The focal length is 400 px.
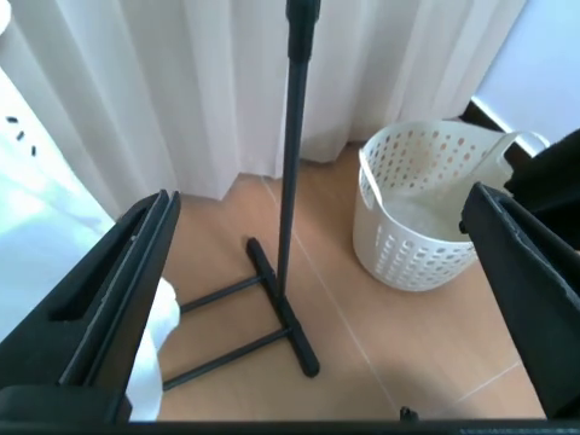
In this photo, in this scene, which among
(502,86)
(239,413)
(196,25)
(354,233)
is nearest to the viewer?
(196,25)

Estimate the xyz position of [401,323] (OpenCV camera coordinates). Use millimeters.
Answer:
(298, 283, 1059)

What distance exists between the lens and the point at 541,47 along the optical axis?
1.17m

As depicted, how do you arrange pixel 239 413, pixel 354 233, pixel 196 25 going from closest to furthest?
pixel 196 25, pixel 239 413, pixel 354 233

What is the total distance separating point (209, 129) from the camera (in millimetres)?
981

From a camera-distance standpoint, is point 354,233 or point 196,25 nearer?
point 196,25

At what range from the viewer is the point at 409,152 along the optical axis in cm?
111.7

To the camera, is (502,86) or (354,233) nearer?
(354,233)

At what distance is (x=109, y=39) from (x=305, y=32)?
498 mm

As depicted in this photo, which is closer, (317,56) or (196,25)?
(196,25)

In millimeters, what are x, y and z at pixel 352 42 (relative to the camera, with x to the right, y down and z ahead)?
(153, -432, 976)

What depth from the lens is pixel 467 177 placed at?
1111mm

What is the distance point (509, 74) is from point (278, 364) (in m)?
1.17

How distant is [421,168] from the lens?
1.16m

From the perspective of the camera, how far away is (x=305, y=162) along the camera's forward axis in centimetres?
135.6

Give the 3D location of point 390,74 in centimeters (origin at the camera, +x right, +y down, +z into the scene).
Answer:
(29.5, -42.2, 116.1)

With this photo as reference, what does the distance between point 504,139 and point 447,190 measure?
0.772 ft

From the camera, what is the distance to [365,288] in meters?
1.11

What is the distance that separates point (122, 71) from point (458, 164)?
882 millimetres

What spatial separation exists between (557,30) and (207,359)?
51.81 inches

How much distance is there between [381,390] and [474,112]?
1062mm

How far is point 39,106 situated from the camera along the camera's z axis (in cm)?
75.7

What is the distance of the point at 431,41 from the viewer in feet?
3.69
